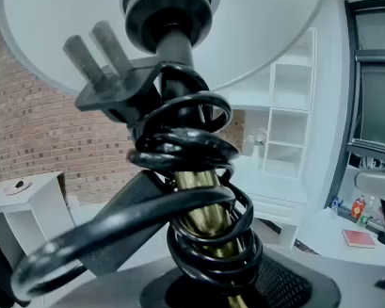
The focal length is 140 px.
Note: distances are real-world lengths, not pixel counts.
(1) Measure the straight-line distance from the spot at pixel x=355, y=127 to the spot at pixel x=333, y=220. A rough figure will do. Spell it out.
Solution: Eighty-five centimetres.
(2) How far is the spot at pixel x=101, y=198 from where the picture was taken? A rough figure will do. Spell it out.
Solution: One hundred thirty-seven centimetres.
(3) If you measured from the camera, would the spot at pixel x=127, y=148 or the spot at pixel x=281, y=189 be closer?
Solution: The spot at pixel x=281, y=189.
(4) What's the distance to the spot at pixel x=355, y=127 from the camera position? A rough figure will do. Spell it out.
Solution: Sixty-eight centimetres.
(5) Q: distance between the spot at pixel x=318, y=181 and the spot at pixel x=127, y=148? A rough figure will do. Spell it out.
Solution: One hundred seventy centimetres.
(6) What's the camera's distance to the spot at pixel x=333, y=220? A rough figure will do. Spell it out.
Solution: Seventy-four centimetres.
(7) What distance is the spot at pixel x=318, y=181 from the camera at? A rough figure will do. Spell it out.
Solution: Eighty centimetres.
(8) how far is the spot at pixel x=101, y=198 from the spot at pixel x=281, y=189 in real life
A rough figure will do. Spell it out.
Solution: One hundred sixty centimetres.
